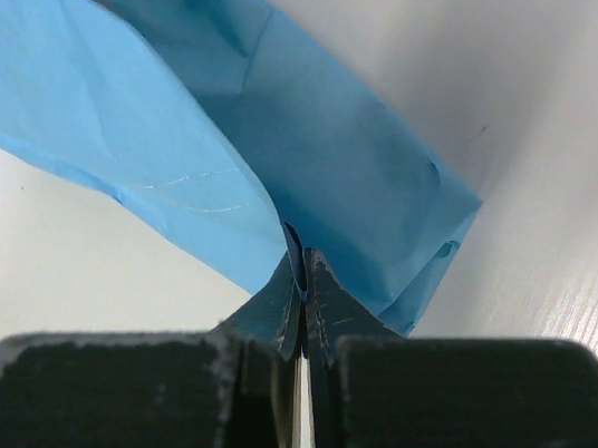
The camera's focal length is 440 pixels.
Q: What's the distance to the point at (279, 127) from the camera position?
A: 224mm.
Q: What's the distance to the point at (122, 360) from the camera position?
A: 33mm.
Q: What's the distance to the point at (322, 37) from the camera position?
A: 222mm.
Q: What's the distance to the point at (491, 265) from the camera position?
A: 183mm.
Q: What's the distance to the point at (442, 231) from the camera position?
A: 188mm.
